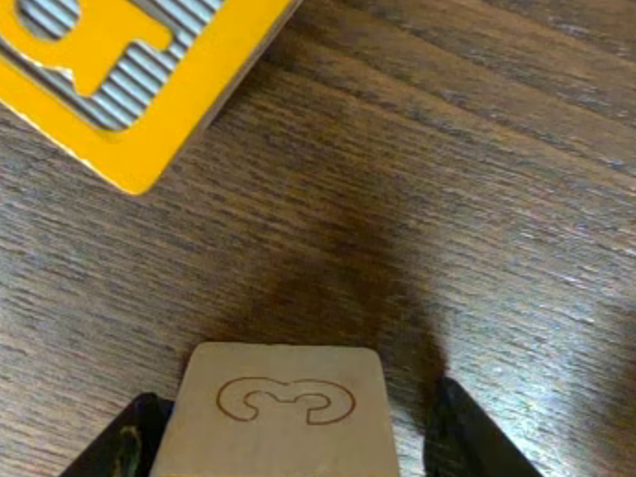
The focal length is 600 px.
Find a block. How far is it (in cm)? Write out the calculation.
Pixel: (276, 459)
Edges: (161, 443), (392, 443)
Apparent size = 392 - 161 = 231 px
Real size ~ 2.9 cm
Distance = focal length * real size / apparent size = 600 * 2.9 / 231 = 7.5 cm
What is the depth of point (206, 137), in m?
0.09
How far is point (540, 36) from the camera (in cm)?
7.9
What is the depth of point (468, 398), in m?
0.08
